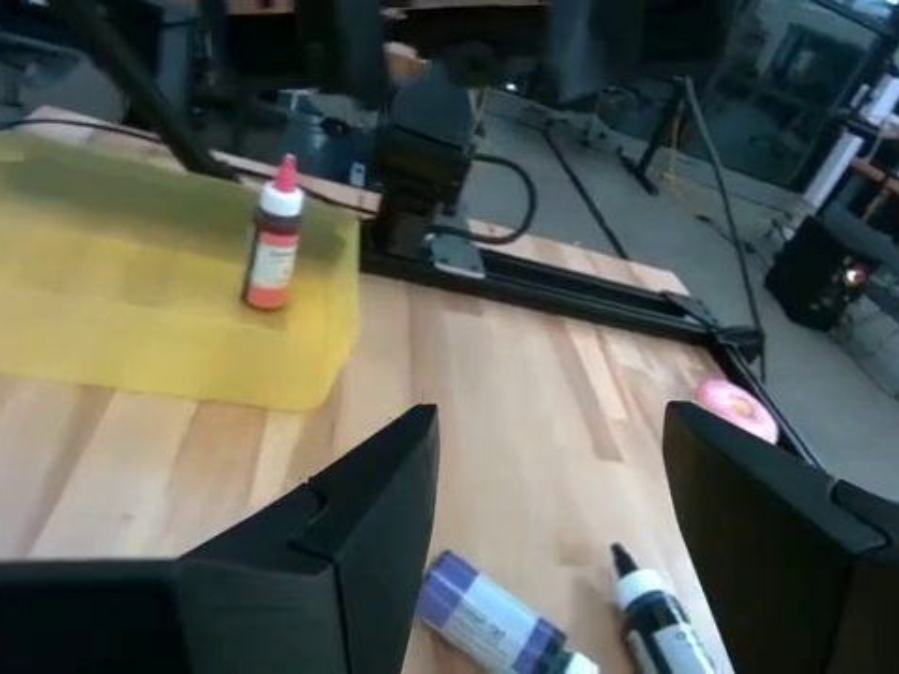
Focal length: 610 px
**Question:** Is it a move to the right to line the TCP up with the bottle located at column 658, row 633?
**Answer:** yes

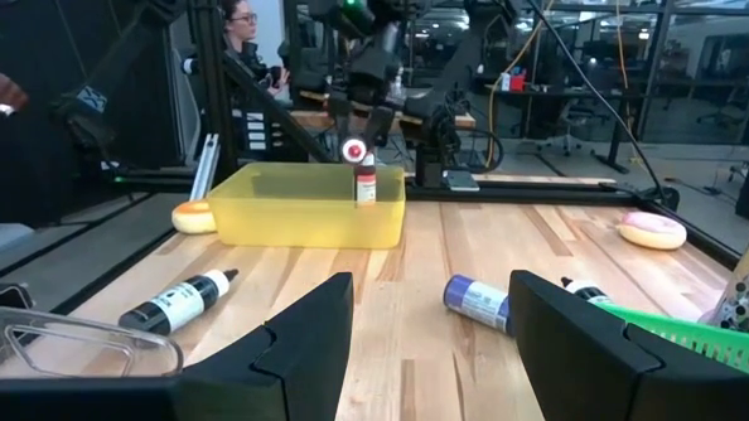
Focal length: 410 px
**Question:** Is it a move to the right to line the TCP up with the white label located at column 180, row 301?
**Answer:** no

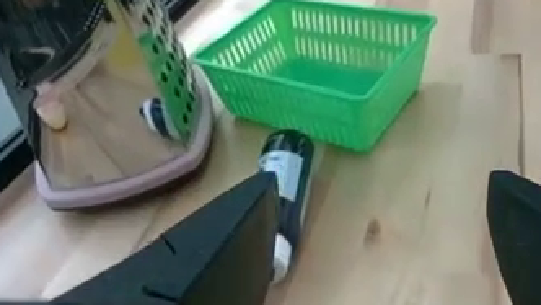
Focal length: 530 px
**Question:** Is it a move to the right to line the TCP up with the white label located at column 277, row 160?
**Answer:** no

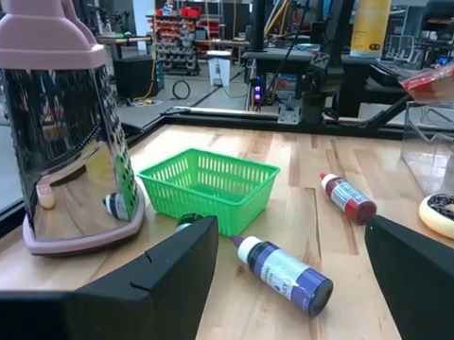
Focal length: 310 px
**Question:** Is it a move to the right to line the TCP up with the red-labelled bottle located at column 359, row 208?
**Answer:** yes

